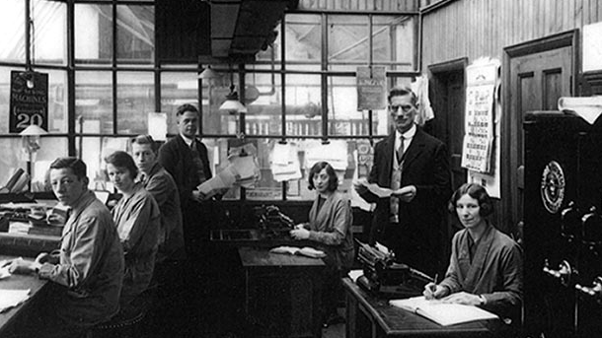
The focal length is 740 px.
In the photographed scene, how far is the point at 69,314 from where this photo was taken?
3.04m

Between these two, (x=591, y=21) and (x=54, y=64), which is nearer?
(x=591, y=21)

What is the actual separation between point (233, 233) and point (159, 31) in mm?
1668

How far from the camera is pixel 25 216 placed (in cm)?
399

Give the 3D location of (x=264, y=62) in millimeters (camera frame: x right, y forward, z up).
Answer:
(-275, 5658, 811)

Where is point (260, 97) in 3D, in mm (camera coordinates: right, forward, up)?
(-314, 5672, 550)

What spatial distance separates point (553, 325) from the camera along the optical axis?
2.16 metres

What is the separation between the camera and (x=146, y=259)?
3.56 m

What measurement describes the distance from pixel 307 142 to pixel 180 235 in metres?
1.57

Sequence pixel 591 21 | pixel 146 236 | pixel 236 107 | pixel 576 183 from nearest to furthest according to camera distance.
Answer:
pixel 576 183, pixel 591 21, pixel 146 236, pixel 236 107

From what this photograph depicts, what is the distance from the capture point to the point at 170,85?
5627mm

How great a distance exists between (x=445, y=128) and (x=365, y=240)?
0.98 metres

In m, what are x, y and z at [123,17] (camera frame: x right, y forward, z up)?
(-1.34, 5.62, 1.15)

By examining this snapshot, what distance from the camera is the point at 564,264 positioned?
6.79 ft

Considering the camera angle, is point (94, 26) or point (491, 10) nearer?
point (491, 10)

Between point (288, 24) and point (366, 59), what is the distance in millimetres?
651

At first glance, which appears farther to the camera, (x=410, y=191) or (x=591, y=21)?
(x=410, y=191)

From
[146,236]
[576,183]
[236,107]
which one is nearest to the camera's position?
[576,183]

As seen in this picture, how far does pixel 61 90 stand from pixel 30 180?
2.39 ft

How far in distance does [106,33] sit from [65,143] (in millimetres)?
881

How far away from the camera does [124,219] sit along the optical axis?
3556mm

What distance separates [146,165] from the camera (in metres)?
4.12

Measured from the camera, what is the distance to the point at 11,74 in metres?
5.02
